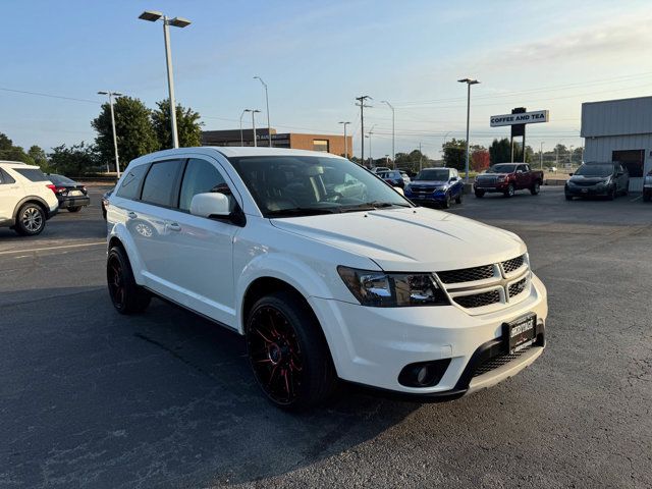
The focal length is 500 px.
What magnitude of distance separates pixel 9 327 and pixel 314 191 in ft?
12.4

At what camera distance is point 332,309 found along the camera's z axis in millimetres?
2873

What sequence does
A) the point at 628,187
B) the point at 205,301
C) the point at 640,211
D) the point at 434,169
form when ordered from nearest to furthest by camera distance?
1. the point at 205,301
2. the point at 640,211
3. the point at 434,169
4. the point at 628,187

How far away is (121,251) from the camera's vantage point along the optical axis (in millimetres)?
5605

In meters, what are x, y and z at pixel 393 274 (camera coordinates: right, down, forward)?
(0.38, 0.17, 2.77)

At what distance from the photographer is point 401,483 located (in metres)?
2.63

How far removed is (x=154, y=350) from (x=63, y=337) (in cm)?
113

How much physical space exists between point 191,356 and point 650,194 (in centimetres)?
2326

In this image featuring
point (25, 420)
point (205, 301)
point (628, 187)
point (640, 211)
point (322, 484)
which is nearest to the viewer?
point (322, 484)

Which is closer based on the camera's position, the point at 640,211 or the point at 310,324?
the point at 310,324

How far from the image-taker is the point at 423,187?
20.9 m

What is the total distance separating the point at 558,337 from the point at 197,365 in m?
3.36

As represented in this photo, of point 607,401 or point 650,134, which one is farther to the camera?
point 650,134

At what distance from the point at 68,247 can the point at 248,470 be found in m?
10.1

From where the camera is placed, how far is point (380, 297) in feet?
9.08

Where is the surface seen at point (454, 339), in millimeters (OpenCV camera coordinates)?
(705, 521, 2721)

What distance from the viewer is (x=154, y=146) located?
163 ft

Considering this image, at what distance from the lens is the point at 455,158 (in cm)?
7600

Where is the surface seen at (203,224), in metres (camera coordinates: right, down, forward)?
(-1.00, -0.16, 4.04)

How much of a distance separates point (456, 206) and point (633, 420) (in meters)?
19.4

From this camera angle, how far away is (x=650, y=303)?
231 inches

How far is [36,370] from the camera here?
13.7ft

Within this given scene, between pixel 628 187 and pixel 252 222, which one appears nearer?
pixel 252 222
